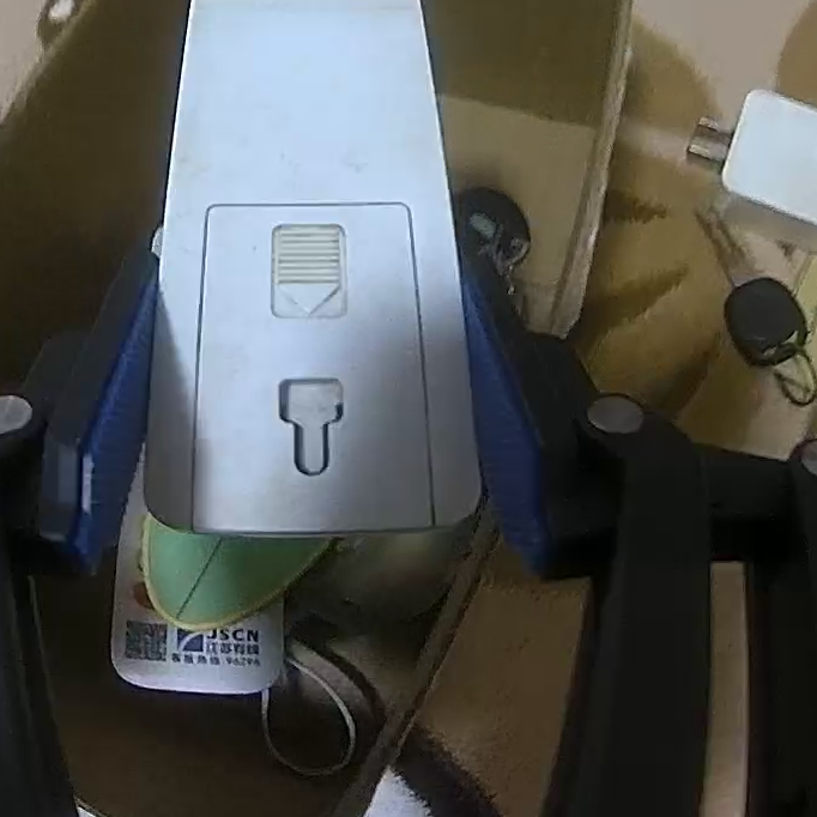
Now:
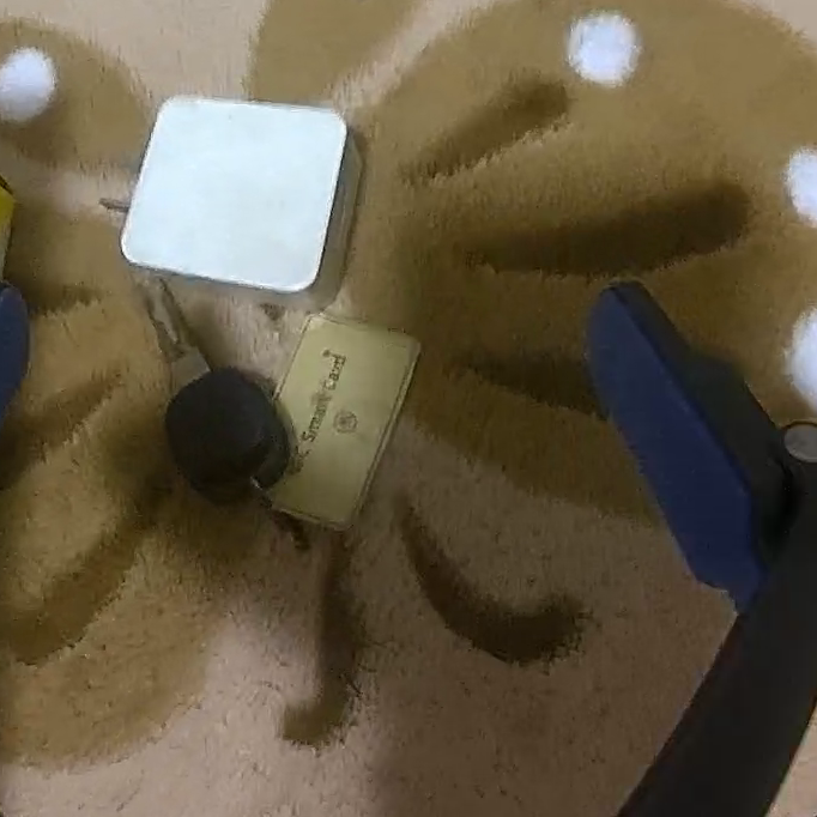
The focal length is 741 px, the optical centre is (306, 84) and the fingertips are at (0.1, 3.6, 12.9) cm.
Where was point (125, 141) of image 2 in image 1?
[689, 112]
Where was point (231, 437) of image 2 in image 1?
[780, 320]
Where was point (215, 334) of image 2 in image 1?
[752, 255]
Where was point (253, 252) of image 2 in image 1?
[808, 198]
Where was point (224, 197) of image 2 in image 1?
[790, 159]
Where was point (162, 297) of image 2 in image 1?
[717, 224]
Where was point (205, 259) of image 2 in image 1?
[778, 196]
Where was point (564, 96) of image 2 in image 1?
out of view
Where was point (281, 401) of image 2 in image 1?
[799, 303]
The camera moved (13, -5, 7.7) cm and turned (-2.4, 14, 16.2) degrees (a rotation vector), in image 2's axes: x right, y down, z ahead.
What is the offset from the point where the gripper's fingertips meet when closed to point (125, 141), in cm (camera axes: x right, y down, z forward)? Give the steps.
Match in image 1: (689, 112)
Lens distortion: too large to triangulate
Estimated depth ≈ 20.8 cm
Right of the camera = (x − centre x) × depth / focal length = (125 − 306) × 20.8 / 741 = -5.1 cm
Down from the camera = (y − centre y) × depth / focal length = (141 − 84) × 20.8 / 741 = 1.6 cm
From the fingertips = (right, down, depth) − fingertips = (-5.1, 1.6, 20.8) − (0.1, 3.6, 12.9) = (-5.2, -2.0, 7.9) cm
Would the fingertips close on that exact spot? no
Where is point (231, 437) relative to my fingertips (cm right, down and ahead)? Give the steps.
Match in image 1: (780, 320)
Lens distortion: too large to triangulate
Estimated depth ≈ 15.0 cm
Right of the camera ≈ -1.7 cm
Down from the camera ≈ 7.8 cm
From the fingertips = (right, down, depth) − fingertips = (-1.7, 7.8, 15.0) − (0.1, 3.6, 12.9) = (-1.8, 4.2, 2.1) cm
Would the fingertips close on that exact spot? no
